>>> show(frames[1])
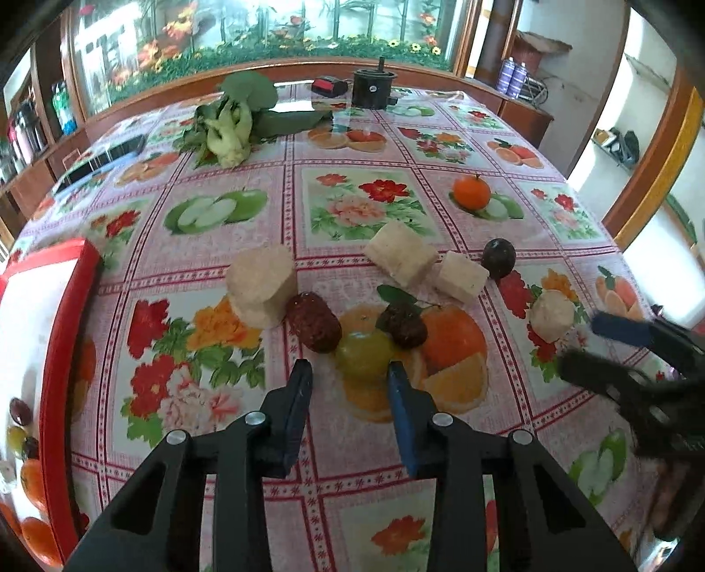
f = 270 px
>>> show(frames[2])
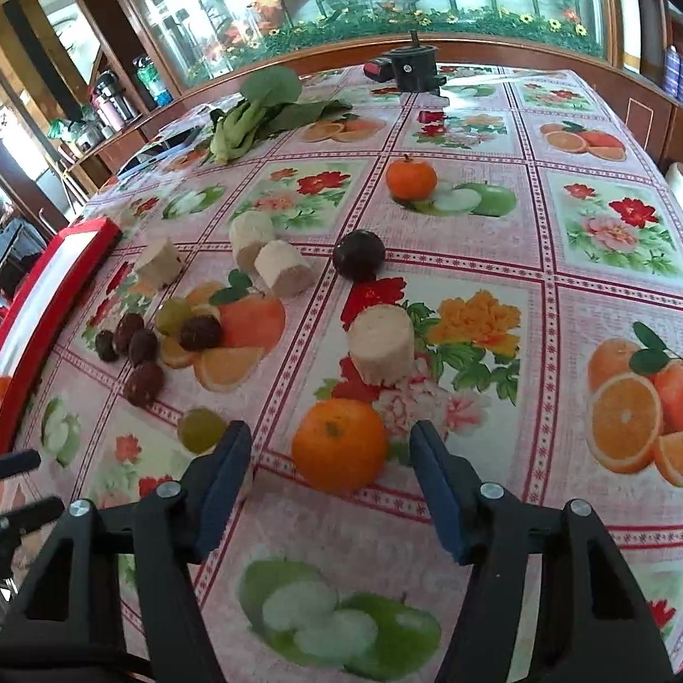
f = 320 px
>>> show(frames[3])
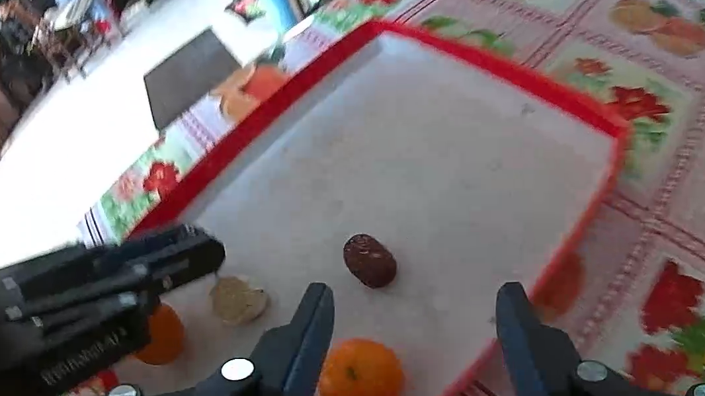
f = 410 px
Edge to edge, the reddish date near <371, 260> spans 2.1 cm.
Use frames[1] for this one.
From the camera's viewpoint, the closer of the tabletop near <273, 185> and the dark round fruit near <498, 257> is the dark round fruit.
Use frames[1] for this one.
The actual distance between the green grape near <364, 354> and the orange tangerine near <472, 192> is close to 16.6 cm.
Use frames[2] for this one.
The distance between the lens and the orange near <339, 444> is 10.4 cm.
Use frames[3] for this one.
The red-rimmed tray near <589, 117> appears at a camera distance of 20.4 cm.
